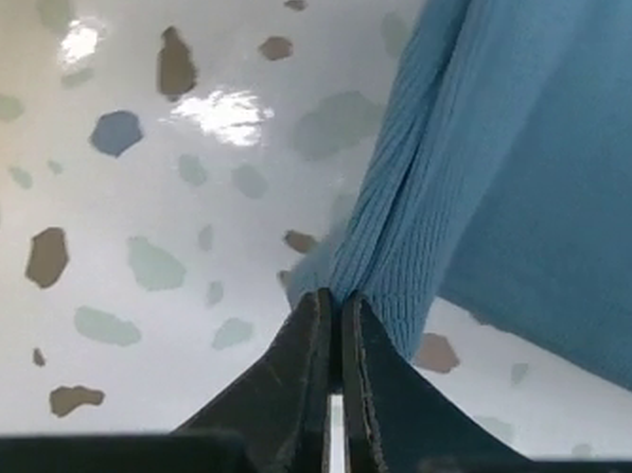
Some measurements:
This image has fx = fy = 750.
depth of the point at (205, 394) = 23.1cm
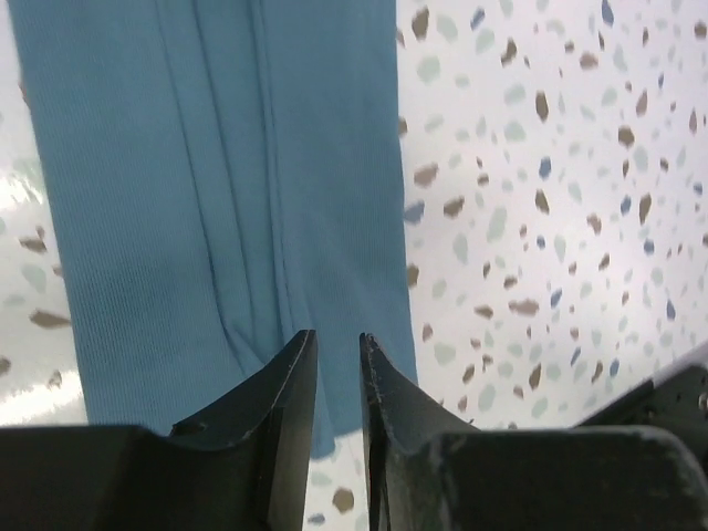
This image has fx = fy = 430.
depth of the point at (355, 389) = 27.8cm
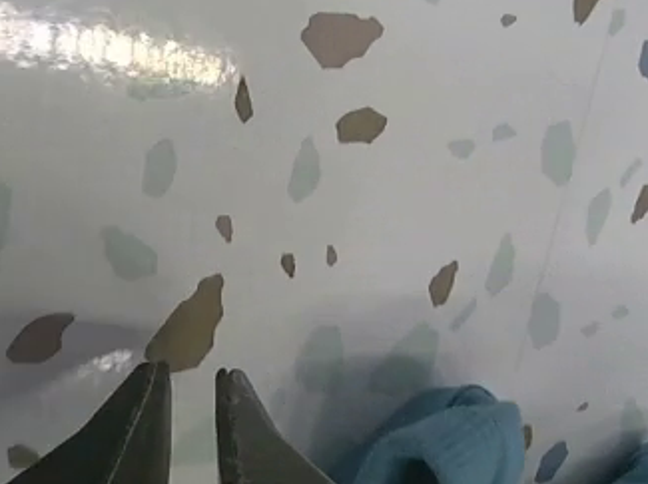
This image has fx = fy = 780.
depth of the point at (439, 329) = 21.1cm
